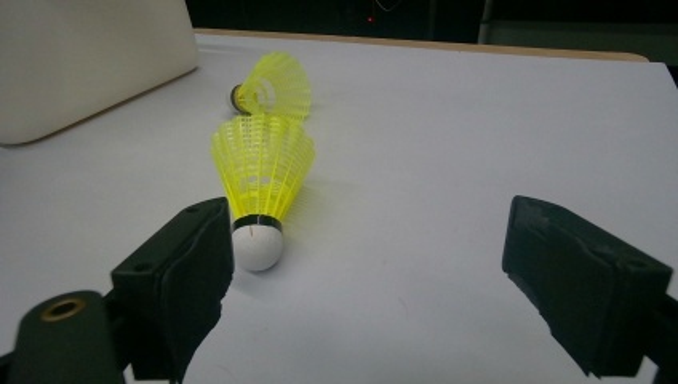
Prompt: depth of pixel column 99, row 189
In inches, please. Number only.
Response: 10.1

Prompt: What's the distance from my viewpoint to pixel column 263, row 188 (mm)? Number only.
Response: 188

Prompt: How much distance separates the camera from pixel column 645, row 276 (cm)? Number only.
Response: 6.2

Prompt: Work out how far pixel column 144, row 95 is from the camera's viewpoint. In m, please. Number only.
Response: 0.401

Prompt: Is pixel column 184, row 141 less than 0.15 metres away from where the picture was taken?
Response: No.

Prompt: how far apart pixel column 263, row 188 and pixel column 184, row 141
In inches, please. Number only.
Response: 6.2

